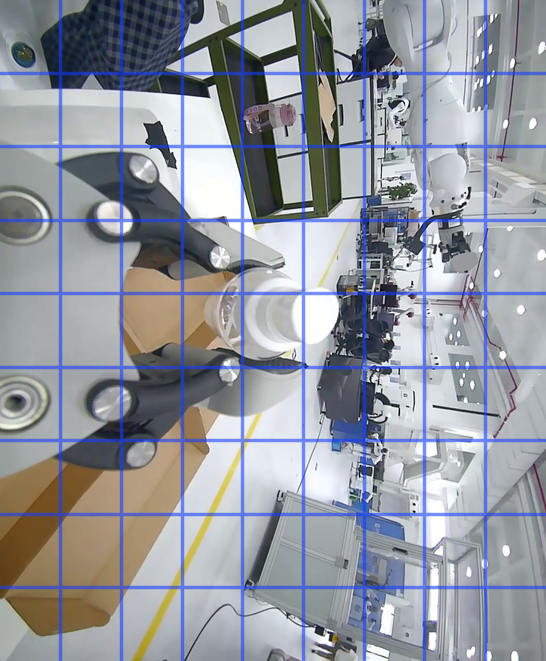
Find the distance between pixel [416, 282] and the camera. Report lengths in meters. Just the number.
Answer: 6.25
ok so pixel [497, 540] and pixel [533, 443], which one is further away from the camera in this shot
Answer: pixel [497, 540]
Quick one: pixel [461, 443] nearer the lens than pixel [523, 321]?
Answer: no
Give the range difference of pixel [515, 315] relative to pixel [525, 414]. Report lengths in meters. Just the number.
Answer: 1.09
